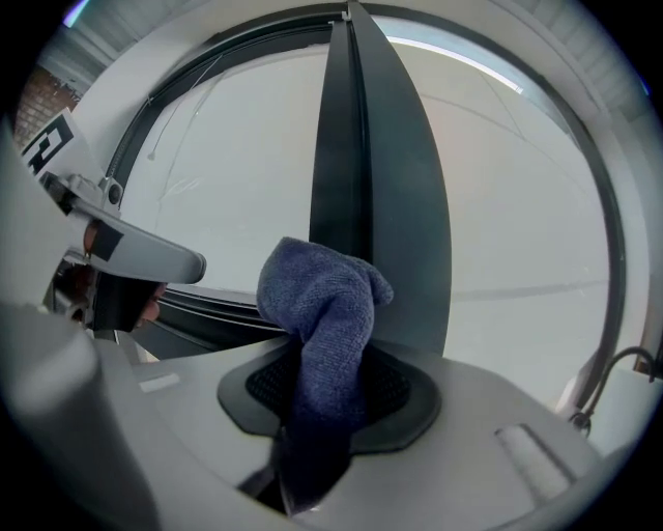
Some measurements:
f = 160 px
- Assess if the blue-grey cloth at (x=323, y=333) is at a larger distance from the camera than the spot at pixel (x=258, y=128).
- no
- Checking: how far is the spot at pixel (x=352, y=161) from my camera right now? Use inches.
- ~4.7 inches
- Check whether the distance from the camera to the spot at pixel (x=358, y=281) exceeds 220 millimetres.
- no
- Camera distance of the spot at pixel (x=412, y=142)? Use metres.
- ~0.106 metres
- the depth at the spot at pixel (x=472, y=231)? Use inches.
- ~7.4 inches
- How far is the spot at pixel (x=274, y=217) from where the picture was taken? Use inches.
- ~8.5 inches
